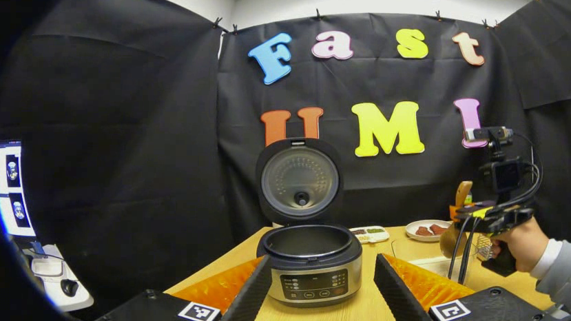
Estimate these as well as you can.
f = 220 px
<question>What is the depth value of the spot at pixel 320,175?</question>
<answer>54.2cm</answer>
<question>I need to know: is the cooker near 312,260 over 70cm from the camera? Reply YES or NO.</question>
<answer>NO</answer>
<question>Looking at this photo, is the spot at pixel 313,306 or the spot at pixel 449,60 farther from where the picture was taken?</question>
<answer>the spot at pixel 449,60</answer>
<question>For the log: distance between the cooker near 312,260 and the spot at pixel 449,60?</question>
<answer>125.8cm</answer>
<question>From the spot at pixel 276,138, how far is the spot at pixel 368,43?</question>
<answer>77.0cm</answer>
<question>depth of the spot at pixel 168,140</question>
<answer>91.2cm</answer>
